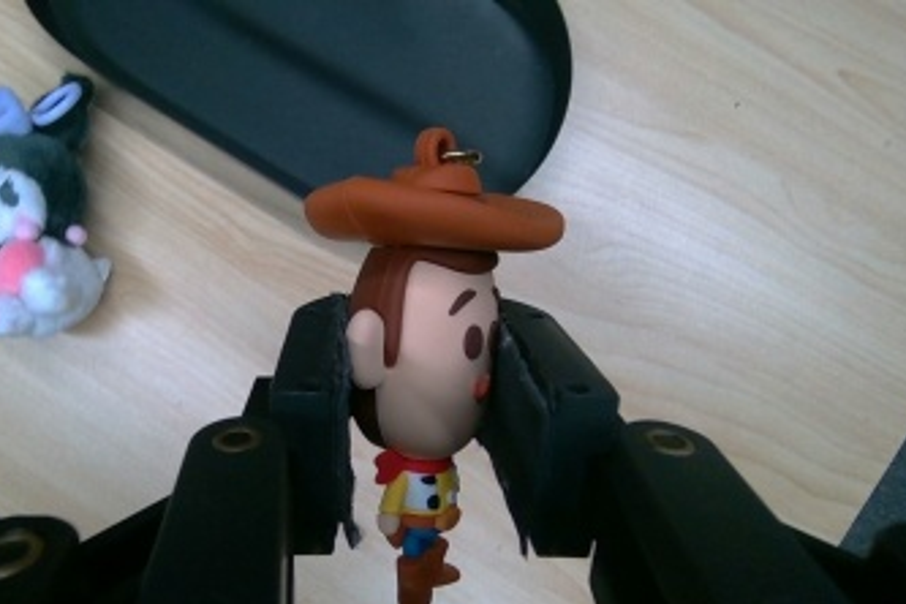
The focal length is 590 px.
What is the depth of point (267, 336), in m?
0.310
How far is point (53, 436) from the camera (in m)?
0.316
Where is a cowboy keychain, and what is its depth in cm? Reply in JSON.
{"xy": [436, 224], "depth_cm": 8.6}
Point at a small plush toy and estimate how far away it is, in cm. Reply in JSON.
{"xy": [6, 178], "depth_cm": 26.7}
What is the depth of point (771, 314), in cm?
29.6
